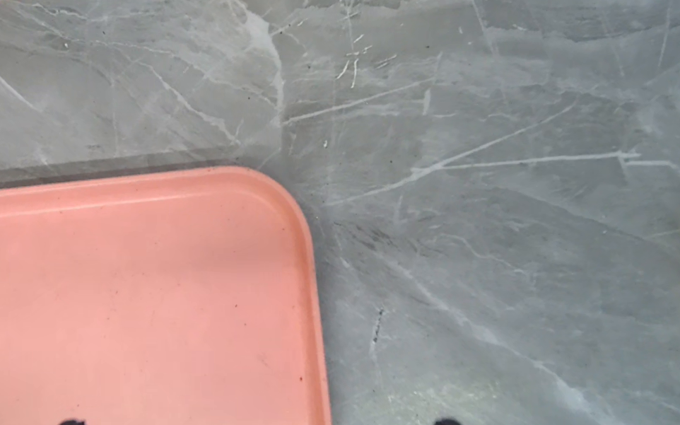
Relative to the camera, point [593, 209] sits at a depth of 22.7 cm.
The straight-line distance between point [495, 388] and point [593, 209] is 8.4 cm.
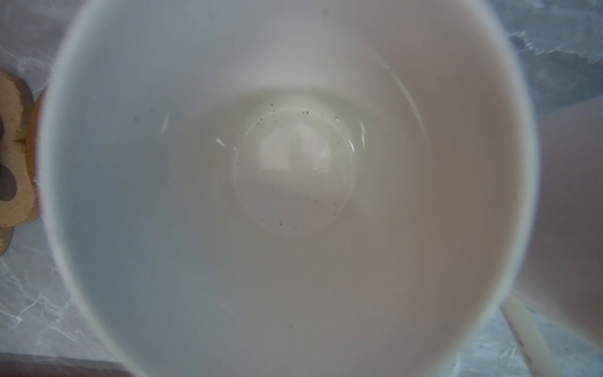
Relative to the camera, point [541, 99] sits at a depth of 13.5 cm.
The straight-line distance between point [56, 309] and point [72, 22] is 18.0 cm.
